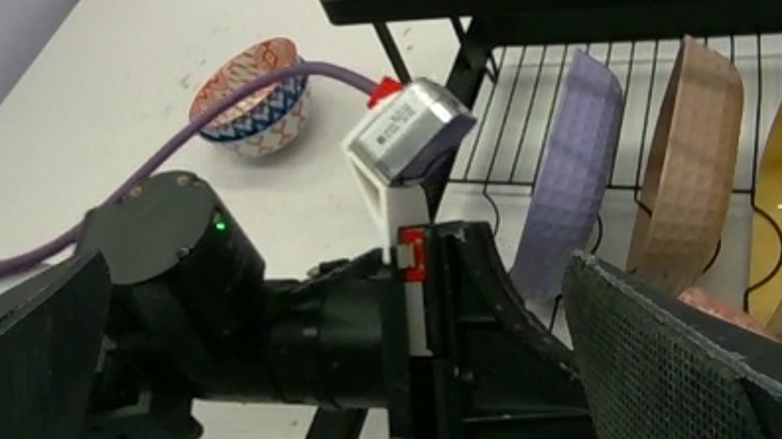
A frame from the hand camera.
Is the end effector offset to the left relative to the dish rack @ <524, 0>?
Yes.
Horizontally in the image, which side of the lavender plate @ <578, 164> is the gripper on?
left
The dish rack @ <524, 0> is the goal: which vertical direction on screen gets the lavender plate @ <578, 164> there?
up
